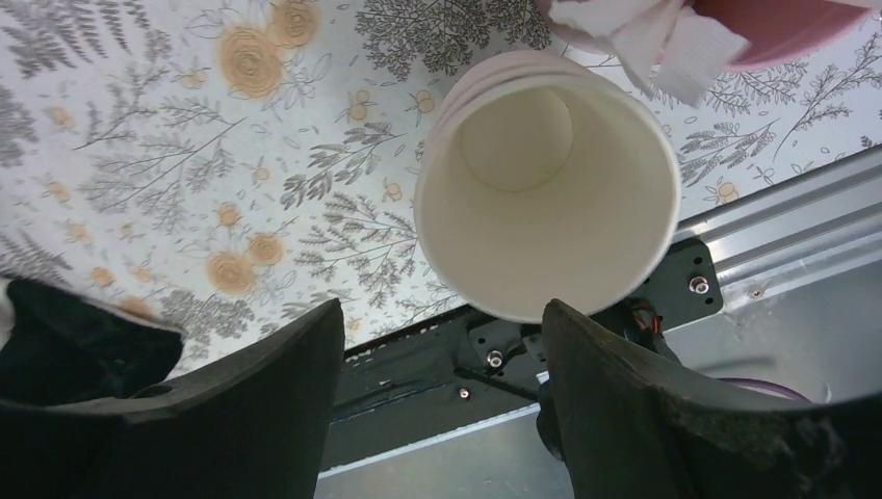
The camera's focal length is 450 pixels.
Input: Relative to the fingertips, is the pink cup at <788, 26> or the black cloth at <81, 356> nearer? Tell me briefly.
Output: My pick is the pink cup.
